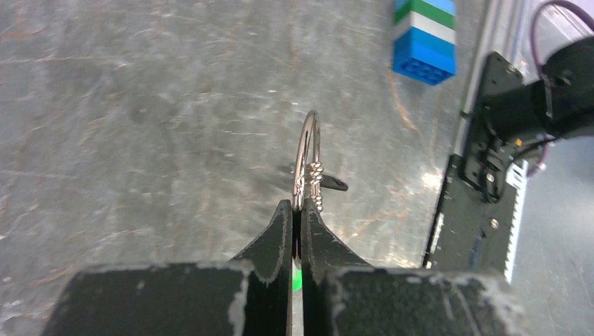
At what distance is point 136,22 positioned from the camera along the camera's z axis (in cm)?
24.2

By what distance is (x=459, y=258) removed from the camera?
0.335m

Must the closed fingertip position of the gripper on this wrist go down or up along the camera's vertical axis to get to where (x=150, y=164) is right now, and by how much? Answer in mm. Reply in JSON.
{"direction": "up", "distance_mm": 22}

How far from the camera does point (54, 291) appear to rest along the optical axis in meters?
0.195

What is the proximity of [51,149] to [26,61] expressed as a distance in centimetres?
6.4

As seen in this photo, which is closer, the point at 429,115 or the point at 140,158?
the point at 140,158

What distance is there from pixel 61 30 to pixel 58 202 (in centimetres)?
12.7

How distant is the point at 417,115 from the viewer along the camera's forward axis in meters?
0.347

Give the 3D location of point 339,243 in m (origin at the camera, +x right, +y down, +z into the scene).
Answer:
(0.012, 0.023, 0.094)

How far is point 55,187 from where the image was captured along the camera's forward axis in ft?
0.670

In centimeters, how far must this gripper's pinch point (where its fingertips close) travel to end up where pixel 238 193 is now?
11.5

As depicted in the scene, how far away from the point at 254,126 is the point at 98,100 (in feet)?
0.390

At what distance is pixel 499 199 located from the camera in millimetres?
366

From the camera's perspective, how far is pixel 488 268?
1.138 feet

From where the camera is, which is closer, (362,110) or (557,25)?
(362,110)

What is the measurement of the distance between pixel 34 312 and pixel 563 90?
0.458 metres

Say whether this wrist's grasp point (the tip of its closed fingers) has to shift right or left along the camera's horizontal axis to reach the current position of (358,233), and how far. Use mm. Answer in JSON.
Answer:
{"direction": "right", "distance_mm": 56}

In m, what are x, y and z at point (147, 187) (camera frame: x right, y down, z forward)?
(-0.116, 0.014, 0.226)

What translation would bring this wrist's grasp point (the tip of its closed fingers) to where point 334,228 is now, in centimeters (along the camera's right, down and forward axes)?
(3.2, 3.7, 13.3)

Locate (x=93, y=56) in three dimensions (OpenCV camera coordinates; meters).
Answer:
(-0.157, -0.085, 0.226)

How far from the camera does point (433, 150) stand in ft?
1.144

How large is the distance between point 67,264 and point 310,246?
0.197m

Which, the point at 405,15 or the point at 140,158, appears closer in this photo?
the point at 140,158

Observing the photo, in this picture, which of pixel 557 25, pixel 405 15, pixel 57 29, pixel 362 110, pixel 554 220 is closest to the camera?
pixel 57 29

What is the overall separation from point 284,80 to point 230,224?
0.142 metres

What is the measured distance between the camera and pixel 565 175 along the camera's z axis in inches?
17.43

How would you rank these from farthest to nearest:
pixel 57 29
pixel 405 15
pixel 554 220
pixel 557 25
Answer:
1. pixel 557 25
2. pixel 554 220
3. pixel 405 15
4. pixel 57 29
